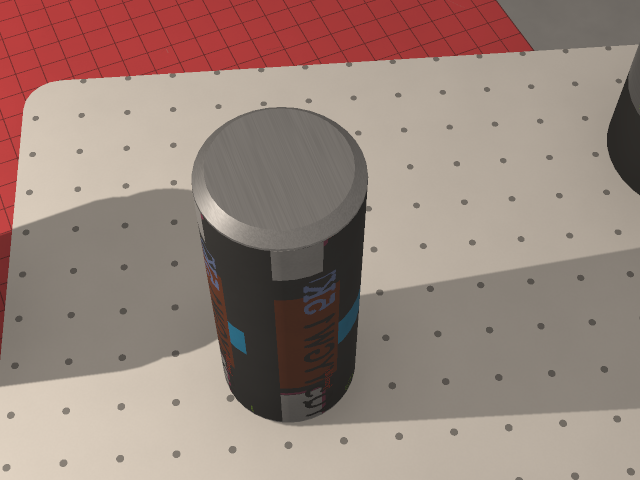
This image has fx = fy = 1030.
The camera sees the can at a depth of 29.8 cm.
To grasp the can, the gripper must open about 5.0 cm.
